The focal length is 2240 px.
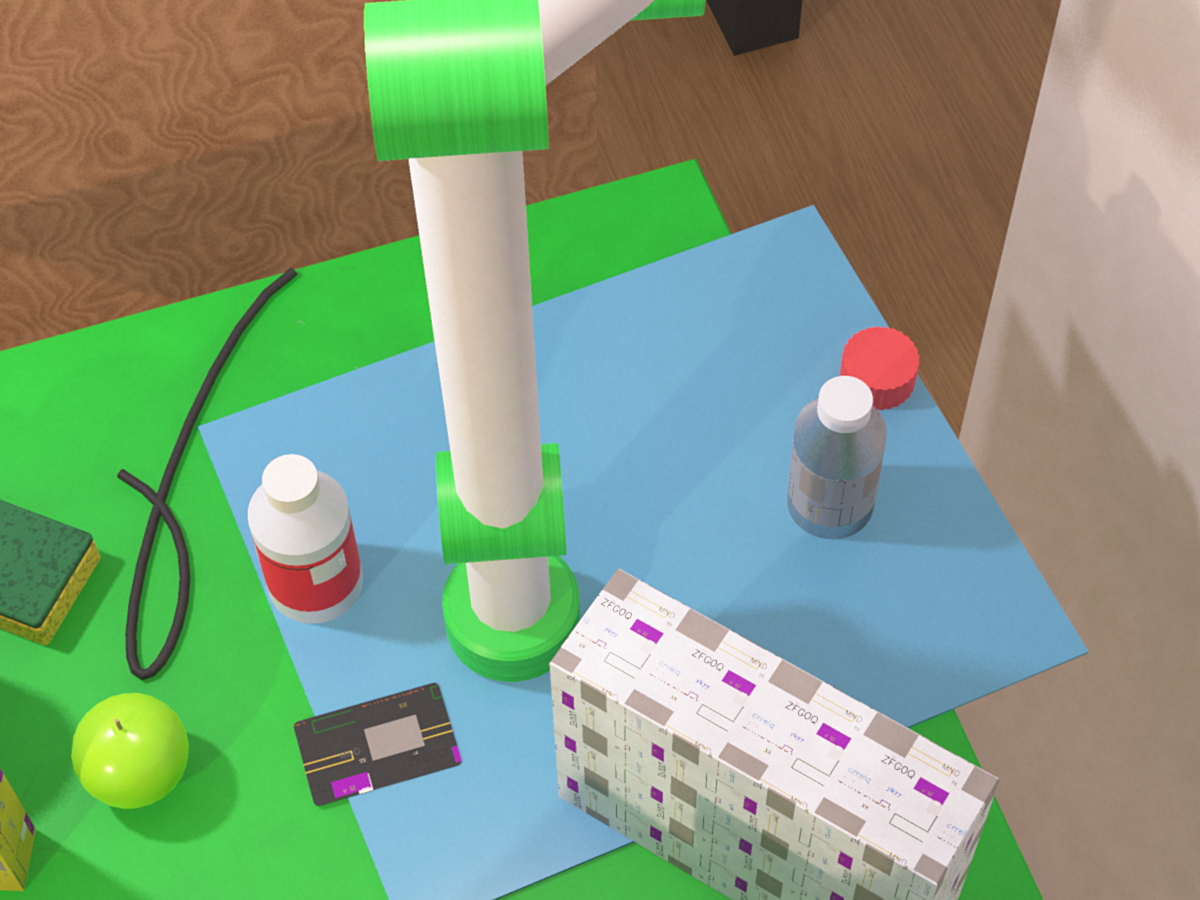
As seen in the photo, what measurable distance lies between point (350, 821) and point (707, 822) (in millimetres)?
218

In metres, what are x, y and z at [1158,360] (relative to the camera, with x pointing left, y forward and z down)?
(-0.379, 1.523, -0.061)

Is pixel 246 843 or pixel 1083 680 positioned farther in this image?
pixel 1083 680

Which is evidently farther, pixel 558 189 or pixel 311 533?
pixel 558 189

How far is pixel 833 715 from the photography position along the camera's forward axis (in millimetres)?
1094

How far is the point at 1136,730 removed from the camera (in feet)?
5.79

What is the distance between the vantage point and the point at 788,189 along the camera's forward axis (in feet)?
8.73

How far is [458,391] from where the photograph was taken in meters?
1.04

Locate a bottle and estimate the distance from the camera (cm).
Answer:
(836, 460), 127.0 cm

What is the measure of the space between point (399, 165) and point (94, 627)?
0.59m

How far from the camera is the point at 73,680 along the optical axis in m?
1.30

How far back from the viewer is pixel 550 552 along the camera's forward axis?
118.4cm

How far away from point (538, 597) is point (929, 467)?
0.27 m

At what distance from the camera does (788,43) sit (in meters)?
2.78

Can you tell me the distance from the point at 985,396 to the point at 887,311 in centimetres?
69.6

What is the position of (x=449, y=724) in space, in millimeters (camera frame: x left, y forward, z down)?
(86, 1278, 156)

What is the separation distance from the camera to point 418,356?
4.635ft

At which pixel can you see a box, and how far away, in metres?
[752,762], 1.081 metres

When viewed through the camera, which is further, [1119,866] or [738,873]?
[1119,866]
